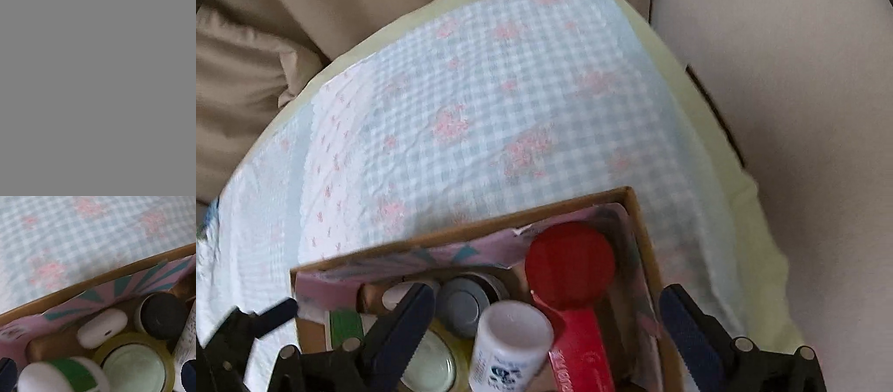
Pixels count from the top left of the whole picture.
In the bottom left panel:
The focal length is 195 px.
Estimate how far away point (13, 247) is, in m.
0.273
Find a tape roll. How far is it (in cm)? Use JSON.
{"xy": [133, 374], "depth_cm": 19.3}
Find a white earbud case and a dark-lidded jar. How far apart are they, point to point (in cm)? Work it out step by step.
White earbud case: at (103, 328), depth ≈ 21.7 cm
Dark-lidded jar: at (162, 314), depth ≈ 20.6 cm
Offset across the image ≈ 6.6 cm
Depth offset = 21.7 - 20.6 = 1.1 cm
Straight-line distance = √(offset across the image² + depth offset²) = √(6.6² + 1.1²) = 6.7 cm
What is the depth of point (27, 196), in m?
0.295
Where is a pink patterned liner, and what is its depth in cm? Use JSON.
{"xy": [125, 285], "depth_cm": 18.7}
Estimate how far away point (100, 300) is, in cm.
20.2
